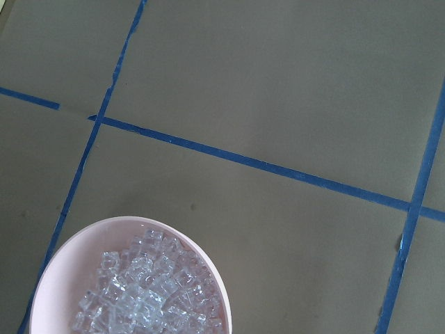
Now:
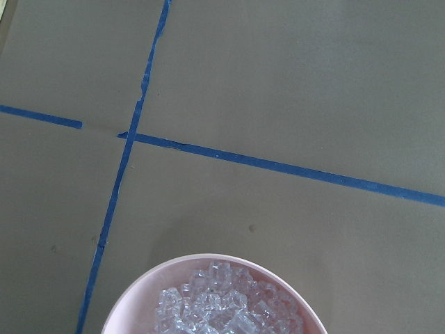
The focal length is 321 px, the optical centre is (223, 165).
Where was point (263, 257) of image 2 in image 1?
[200, 233]
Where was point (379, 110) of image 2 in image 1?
[313, 109]
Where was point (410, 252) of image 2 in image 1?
[327, 237]
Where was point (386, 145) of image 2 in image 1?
[316, 140]
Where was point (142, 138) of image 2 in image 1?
[108, 121]
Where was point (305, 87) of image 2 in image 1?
[252, 84]
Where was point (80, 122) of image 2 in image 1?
[57, 104]
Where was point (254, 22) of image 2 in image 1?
[214, 24]
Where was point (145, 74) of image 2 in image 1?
[117, 65]
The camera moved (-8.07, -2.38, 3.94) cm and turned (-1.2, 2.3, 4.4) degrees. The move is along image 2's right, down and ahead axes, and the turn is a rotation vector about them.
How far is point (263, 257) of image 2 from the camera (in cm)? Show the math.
Match in image 1: (200, 233)
Lens distortion: small
With the camera's turn undone = (200, 233) rotated by (1.2, -2.3, -4.4) degrees = (192, 228)
Disparity in x = 192 − 263 = -71 px
Pixels from centre = 192 − 223 = -31 px
Depth = (focal length × move right − pixels from centre × move ahead) ÷ disparity = (321 × (-8.07) − (-31) × 3.94) ÷ (-71) = (-2590.47 − (-122.14)) ÷ (-71) = -2468.33 ÷ (-71) = 34.8 cm
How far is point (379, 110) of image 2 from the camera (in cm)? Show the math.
Match in image 1: (313, 109)
Lens distortion: small
With the camera's turn undone = (313, 109) rotated by (1.2, -2.3, -4.4) degrees = (295, 96)
Disparity in x = 295 − 379 = -84 px
Pixels from centre = 295 − 223 = 72 px
Depth = (focal length × move right − pixels from centre × move ahead) ÷ disparity = (321 × (-8.07) − 72 × 3.94) ÷ (-84) = (-2590.47 − 283.68) ÷ (-84) = -2874.15 ÷ (-84) = 34.2 cm
